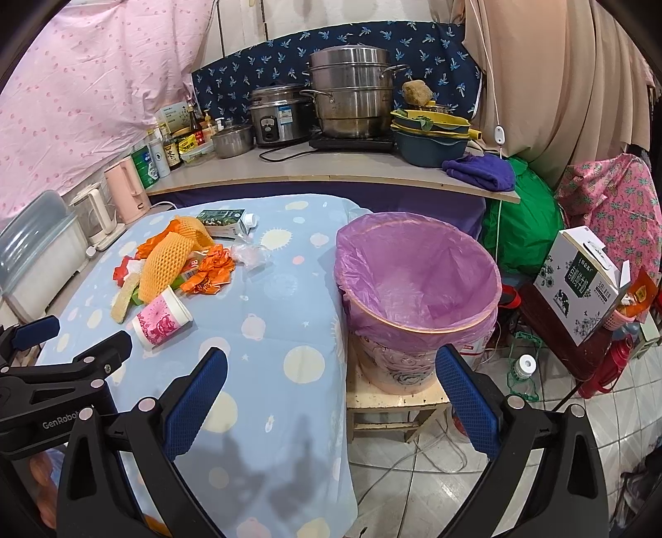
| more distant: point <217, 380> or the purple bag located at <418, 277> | the purple bag located at <418, 277> |
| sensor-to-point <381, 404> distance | 0.453 metres |
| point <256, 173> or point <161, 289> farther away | point <256, 173> |
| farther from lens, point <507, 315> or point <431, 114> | point <507, 315> |
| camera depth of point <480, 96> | 0.676 metres |
